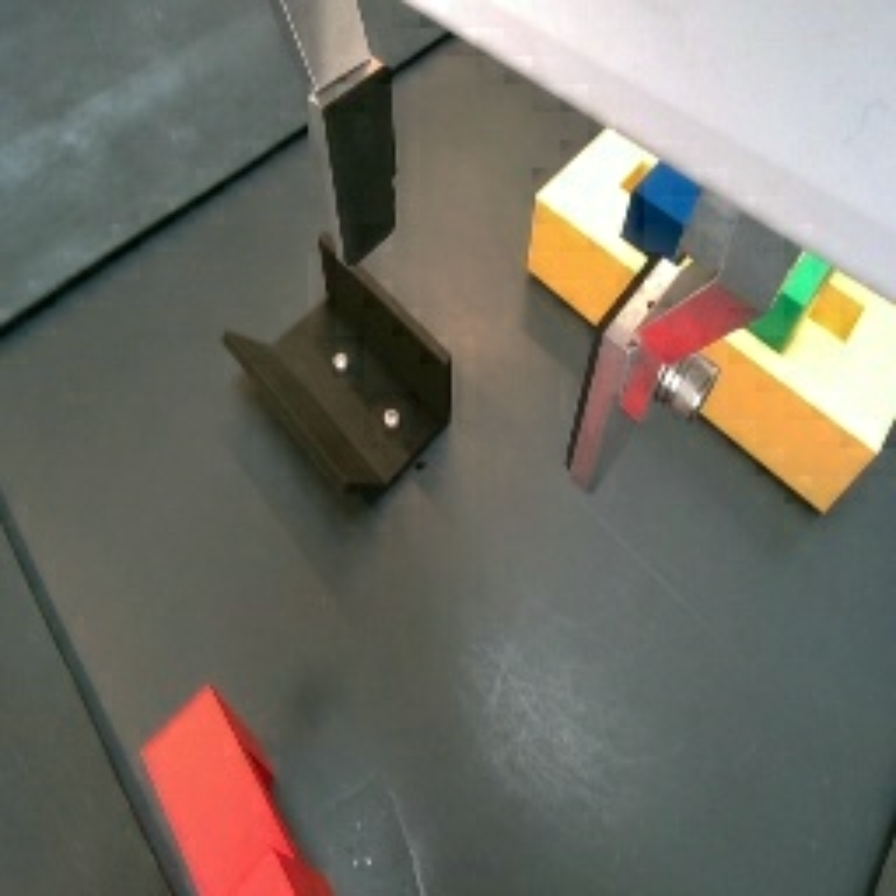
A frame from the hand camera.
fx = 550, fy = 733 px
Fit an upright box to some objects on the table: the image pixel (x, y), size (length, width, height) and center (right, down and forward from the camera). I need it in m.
- black metal bracket: [355, 383]; [0.119, 0.087, 0.047]; [-0.070, -0.033, 0.345] m

